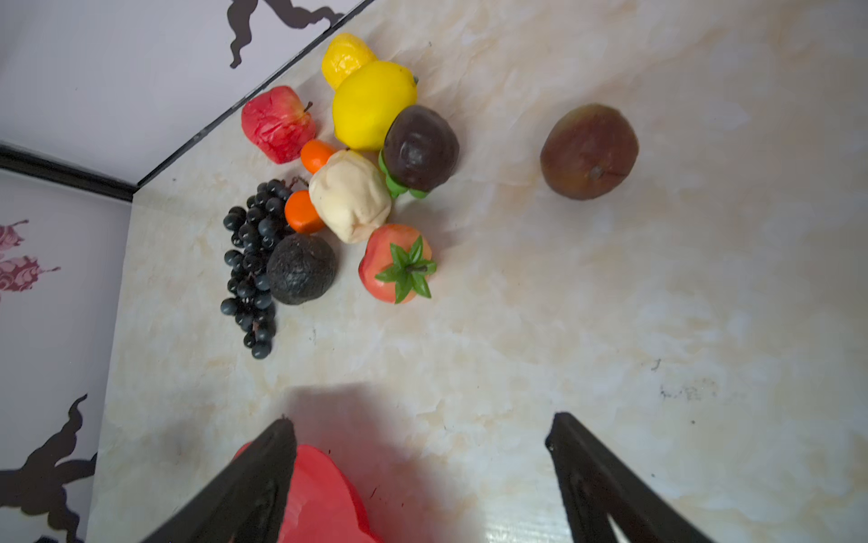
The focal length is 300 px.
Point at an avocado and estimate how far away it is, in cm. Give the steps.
Position in the image: (303, 263)
Edges: (294, 304), (308, 235)
Size in the image = sqrt((308 - 294)^2 + (304 - 235)^2) = 70 px
Actual size ≈ 6.3 cm
Depth = focal length * actual size / size in the image = 300 * 6.3 / 70 = 27.0 cm
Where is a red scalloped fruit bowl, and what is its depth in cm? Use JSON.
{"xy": [323, 515], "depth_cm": 27.0}
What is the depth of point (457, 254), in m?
0.248
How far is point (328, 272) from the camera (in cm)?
28.4
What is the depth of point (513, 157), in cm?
23.7
